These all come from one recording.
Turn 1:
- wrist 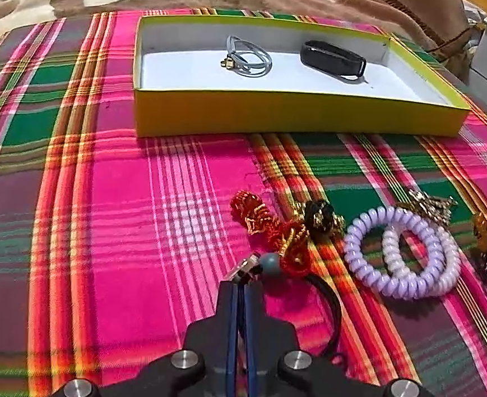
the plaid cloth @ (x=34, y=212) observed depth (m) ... 0.156
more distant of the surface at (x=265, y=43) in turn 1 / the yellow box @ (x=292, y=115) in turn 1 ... surface at (x=265, y=43) in turn 1
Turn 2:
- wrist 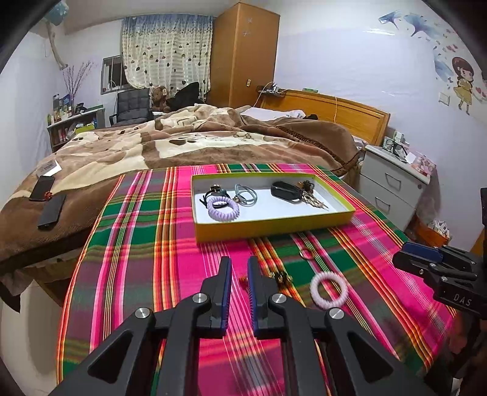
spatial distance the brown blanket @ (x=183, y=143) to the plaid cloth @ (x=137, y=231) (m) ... 0.635
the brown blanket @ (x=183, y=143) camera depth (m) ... 0.775
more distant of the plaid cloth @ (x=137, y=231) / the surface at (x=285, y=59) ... surface at (x=285, y=59)
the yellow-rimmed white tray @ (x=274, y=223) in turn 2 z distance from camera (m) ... 0.259
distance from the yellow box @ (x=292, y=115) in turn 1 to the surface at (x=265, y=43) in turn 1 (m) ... 0.147
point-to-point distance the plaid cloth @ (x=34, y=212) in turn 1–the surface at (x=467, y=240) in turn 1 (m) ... 0.258
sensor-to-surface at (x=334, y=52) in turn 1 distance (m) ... 0.327
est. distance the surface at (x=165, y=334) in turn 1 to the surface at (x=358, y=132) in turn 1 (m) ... 0.196
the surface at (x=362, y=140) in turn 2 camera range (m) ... 0.990
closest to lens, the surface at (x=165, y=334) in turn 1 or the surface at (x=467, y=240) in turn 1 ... surface at (x=165, y=334) in turn 1
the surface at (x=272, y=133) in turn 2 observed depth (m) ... 1.074
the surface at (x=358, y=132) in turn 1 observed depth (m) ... 0.246
